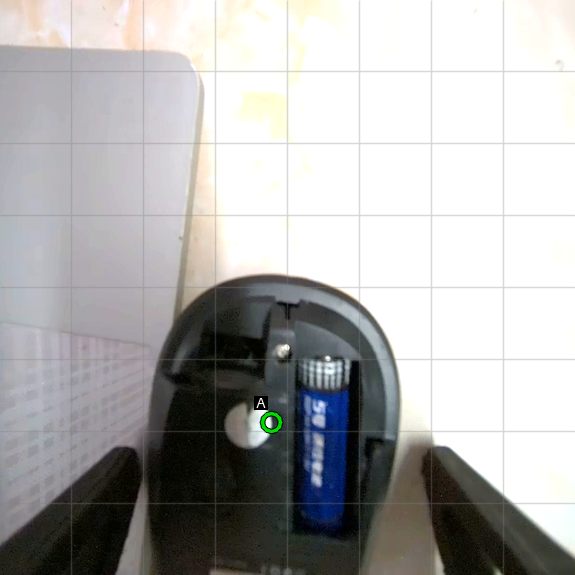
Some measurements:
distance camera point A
Its depth is about 71 mm.

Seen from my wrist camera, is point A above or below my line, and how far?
Move 30 mm up.

